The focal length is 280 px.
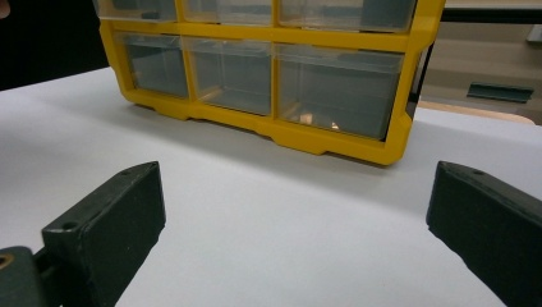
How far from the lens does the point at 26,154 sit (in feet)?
0.986

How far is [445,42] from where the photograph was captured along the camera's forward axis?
1174 mm

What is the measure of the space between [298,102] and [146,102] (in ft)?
0.754

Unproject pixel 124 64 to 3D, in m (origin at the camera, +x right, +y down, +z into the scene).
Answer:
(-0.207, -0.126, 0.393)

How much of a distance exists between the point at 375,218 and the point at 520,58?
4.348 ft

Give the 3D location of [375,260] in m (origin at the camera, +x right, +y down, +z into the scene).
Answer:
(0.067, 0.069, 0.178)

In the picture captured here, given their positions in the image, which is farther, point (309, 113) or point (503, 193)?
point (309, 113)

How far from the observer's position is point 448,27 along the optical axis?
1.142 m

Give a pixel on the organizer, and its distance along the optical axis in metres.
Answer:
[332,137], 0.274 metres

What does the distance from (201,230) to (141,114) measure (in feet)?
0.840

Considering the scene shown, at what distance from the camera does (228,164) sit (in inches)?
10.94

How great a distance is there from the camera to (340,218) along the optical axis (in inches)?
8.32

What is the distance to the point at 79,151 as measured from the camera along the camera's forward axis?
30.3cm

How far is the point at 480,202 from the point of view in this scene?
0.076 metres

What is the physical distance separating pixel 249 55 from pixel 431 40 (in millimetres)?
160

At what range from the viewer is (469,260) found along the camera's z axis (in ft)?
0.264

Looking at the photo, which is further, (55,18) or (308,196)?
(55,18)

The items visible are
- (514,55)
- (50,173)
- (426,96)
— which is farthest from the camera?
(426,96)
